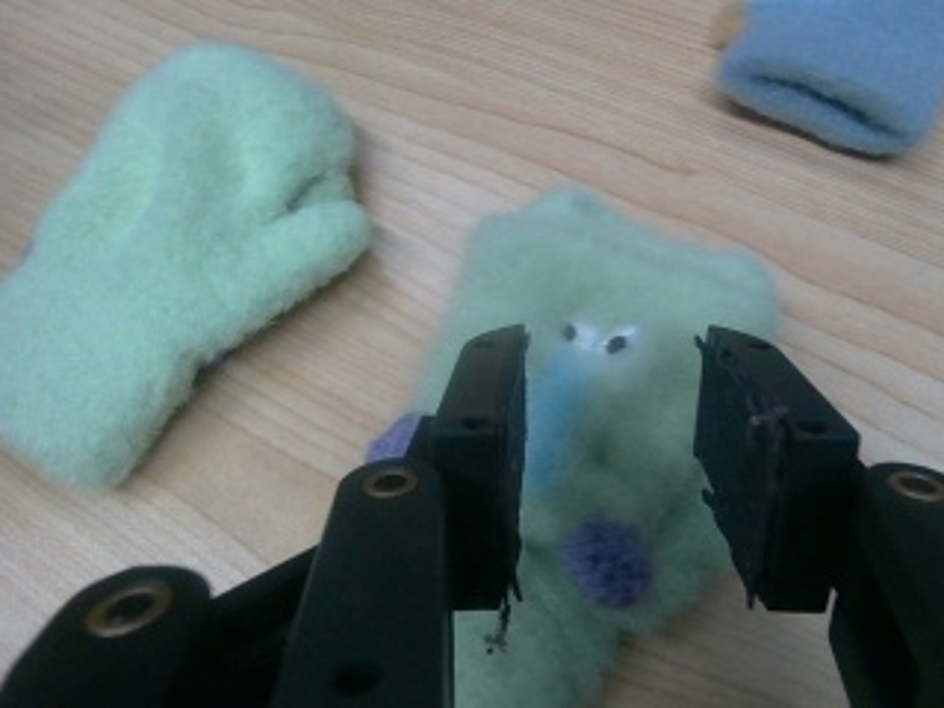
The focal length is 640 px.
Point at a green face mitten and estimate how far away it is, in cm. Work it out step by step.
Position in the image: (202, 222)
Opposite edges: (13, 448), (315, 86)
Apparent span = √((315 − 13)² + (448 − 86)²) = 471 px
Real span ≈ 11.0 cm
Distance from the camera = focal length × real span ÷ apparent span = 640 × 11.0 ÷ 471 = 14.9 cm
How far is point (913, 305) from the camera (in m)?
0.156
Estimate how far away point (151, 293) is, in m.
0.144
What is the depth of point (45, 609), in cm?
13.4
